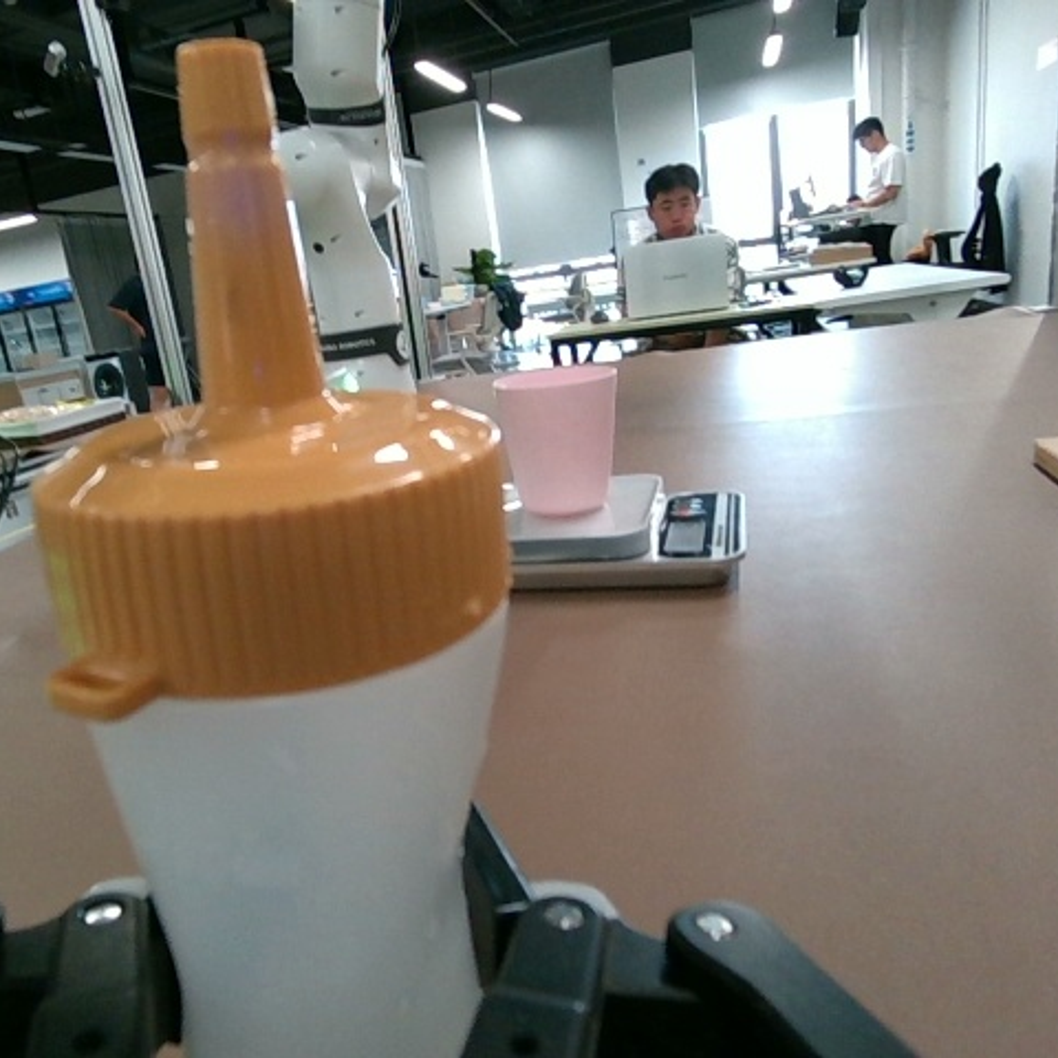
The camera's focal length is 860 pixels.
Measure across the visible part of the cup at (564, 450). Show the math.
True size ≈ 9.9 cm
Opposite edges: (554, 368), (572, 515)
Size in pixels = √((572 - 554)² + (515 - 368)²) = 148 px
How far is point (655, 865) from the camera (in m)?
0.270
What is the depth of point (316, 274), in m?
1.092
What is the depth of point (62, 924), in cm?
11.3
